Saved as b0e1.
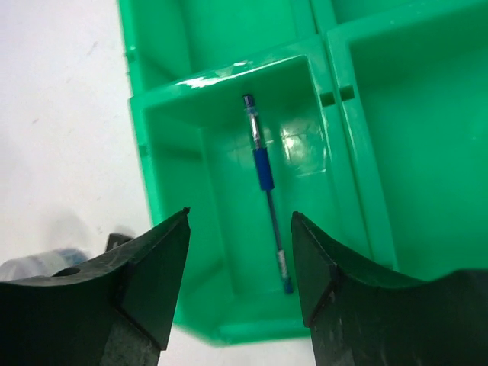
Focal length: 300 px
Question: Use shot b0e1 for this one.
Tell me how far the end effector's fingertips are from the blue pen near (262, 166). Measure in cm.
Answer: About 6.3 centimetres.

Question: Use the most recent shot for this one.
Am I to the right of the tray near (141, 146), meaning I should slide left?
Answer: Yes.

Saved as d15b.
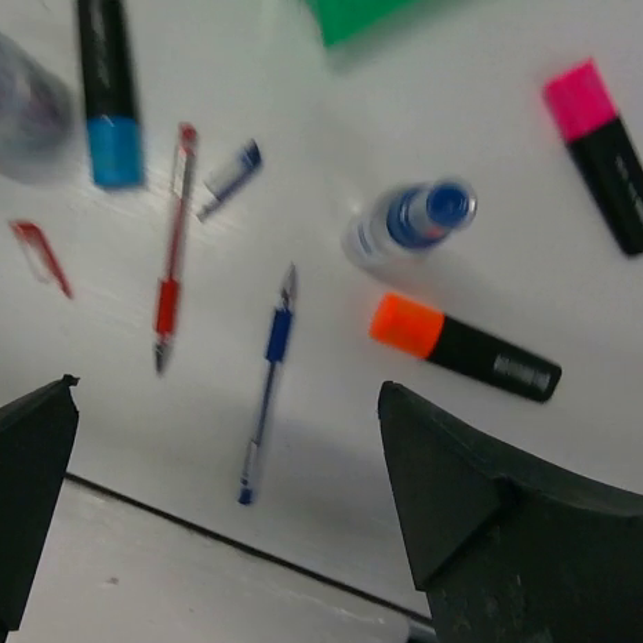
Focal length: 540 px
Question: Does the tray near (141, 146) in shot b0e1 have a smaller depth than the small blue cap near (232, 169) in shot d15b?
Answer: Yes.

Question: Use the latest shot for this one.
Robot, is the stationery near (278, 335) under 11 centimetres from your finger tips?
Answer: No.

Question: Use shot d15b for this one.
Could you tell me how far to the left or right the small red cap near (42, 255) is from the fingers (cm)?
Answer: Left 11.0 centimetres.

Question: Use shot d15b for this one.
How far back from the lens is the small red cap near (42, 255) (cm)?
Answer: About 30.4 centimetres.

